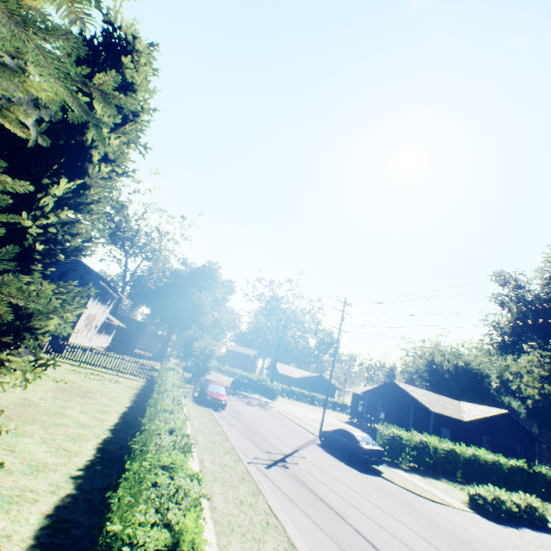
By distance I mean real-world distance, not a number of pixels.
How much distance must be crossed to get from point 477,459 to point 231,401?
72.4 ft

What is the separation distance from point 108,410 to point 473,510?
18.6 metres

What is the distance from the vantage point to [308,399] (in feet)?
193

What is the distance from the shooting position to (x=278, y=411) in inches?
1200

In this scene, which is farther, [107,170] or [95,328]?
[95,328]

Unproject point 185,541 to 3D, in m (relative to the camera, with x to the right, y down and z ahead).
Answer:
(-0.96, 2.84, 2.94)

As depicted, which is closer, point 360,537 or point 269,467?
point 360,537

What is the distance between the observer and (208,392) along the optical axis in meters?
22.0

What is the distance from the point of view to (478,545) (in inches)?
384

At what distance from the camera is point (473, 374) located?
198 ft

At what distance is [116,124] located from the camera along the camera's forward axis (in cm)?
1331

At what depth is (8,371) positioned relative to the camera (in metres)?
9.88

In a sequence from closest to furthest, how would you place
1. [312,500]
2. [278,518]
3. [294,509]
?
[278,518] < [294,509] < [312,500]

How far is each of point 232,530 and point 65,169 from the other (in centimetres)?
1324

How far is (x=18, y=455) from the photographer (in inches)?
281

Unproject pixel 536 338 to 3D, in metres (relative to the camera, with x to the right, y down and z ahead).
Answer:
(43.45, 10.52, 45.81)

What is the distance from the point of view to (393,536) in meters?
8.62

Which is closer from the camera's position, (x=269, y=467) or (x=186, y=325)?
(x=269, y=467)

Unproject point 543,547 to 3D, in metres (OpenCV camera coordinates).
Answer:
(11.29, 11.44, 11.60)

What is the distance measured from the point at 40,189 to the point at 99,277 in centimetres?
2267

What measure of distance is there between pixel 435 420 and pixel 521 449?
8963 millimetres

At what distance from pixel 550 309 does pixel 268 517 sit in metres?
52.7

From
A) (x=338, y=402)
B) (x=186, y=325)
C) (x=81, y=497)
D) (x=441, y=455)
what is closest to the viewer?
(x=81, y=497)
